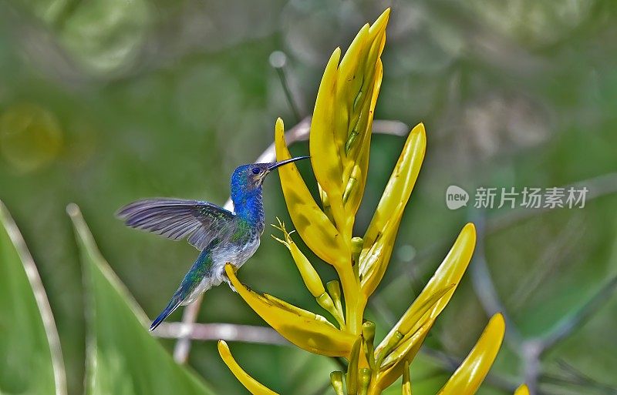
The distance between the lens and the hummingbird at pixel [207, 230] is 43.6 centimeters.
